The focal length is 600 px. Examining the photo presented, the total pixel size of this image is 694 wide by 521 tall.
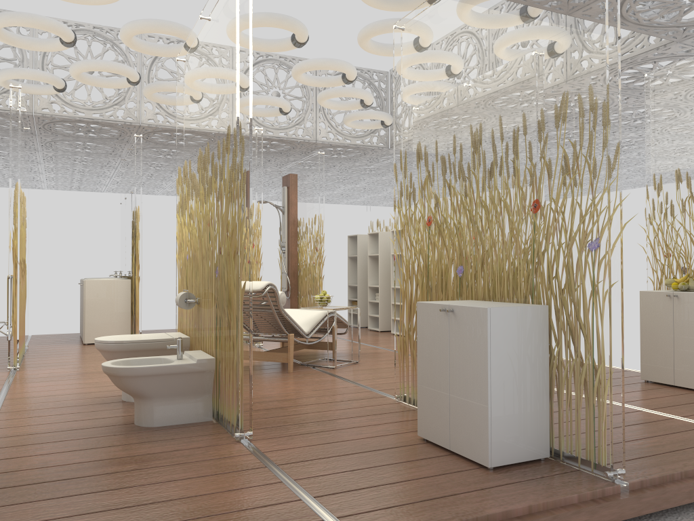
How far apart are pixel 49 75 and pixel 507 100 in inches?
219

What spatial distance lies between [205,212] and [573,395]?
242 cm

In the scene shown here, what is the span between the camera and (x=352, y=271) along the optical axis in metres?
9.80

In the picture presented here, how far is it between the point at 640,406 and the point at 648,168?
7.42 feet

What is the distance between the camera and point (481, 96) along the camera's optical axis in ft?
10.8

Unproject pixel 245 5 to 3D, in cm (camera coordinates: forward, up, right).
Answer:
(328, 139, -55)

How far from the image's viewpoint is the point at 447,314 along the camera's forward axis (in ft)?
9.71

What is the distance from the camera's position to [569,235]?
273 cm

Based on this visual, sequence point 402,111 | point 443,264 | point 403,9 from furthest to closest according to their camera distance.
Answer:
1. point 403,9
2. point 402,111
3. point 443,264

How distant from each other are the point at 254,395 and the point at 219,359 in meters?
0.96

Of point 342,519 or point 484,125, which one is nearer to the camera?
point 342,519

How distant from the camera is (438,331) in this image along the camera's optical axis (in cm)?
303

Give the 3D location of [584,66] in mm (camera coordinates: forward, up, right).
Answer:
(2658, 859, 1050)

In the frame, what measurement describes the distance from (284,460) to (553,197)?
1768 millimetres

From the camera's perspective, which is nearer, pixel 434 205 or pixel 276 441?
pixel 276 441

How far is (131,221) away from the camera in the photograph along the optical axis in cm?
760

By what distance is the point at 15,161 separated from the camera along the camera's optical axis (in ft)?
19.7

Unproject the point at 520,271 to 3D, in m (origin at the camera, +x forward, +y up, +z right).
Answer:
(3.02, -0.05, 0.87)

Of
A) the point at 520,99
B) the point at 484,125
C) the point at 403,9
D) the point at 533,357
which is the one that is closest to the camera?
the point at 533,357

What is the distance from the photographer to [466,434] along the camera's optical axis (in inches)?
111

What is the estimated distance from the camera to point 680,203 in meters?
4.93

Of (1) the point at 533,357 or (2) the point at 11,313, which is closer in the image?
(1) the point at 533,357

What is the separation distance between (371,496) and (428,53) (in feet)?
8.76
